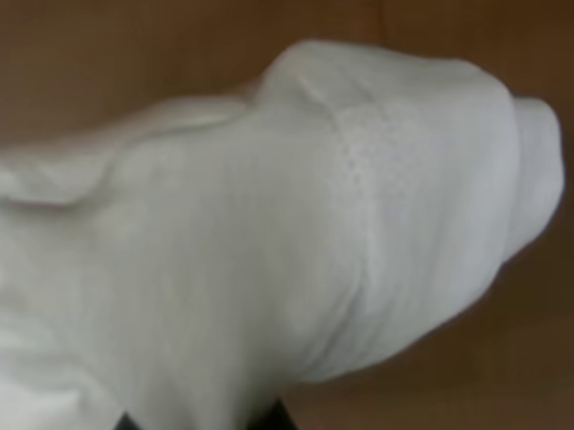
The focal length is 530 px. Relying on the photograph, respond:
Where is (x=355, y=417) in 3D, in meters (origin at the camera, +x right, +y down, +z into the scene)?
(0.028, 0.086, 0.237)

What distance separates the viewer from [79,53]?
0.26 m

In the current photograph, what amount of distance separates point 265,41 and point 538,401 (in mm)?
184

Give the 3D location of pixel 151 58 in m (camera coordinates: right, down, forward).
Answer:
(-0.066, -0.076, 0.248)

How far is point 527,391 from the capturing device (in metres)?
0.22

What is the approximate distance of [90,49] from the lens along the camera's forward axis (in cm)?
25.4

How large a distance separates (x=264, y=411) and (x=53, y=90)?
0.783ft

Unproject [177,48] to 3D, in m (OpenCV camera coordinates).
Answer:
(-0.052, -0.080, 0.245)

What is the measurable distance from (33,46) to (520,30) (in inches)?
9.01

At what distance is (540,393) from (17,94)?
0.28 metres

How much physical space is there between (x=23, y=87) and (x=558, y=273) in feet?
0.86

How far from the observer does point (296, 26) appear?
0.765 feet

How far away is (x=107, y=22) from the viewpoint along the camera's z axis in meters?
0.25

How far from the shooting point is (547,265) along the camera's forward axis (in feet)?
0.72

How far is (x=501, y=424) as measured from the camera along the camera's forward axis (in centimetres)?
22.6

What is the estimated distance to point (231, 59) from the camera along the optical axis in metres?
0.24

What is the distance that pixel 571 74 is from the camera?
214 mm
